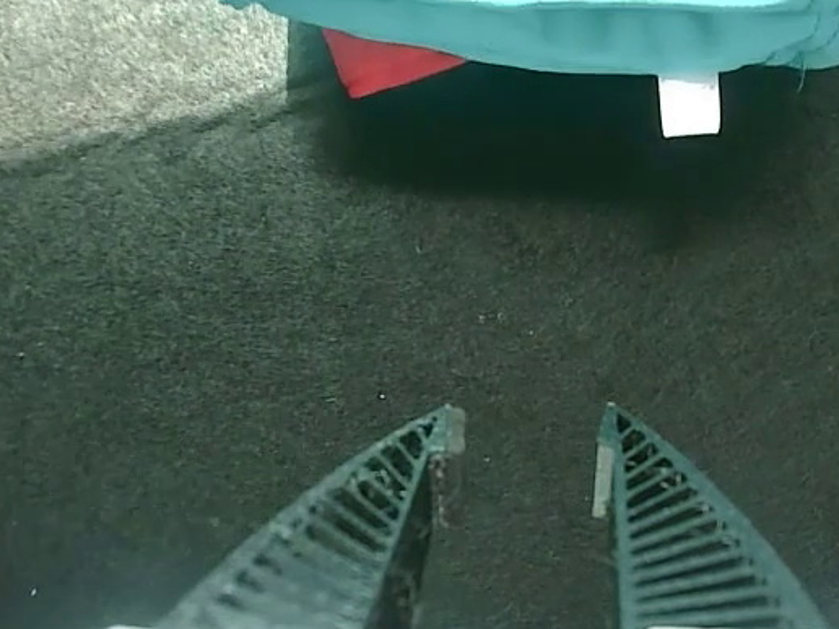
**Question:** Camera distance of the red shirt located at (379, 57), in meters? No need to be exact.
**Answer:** The red shirt located at (379, 57) lies at roughly 0.18 meters from the camera.

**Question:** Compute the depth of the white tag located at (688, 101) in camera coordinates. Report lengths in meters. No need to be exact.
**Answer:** The camera is separated from the white tag located at (688, 101) by 0.18 meters.

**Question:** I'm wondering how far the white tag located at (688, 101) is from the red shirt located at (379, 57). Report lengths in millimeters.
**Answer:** The distance of the red shirt located at (379, 57) from the white tag located at (688, 101) is about 76 millimeters.

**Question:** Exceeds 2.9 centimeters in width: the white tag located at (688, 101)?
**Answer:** No.

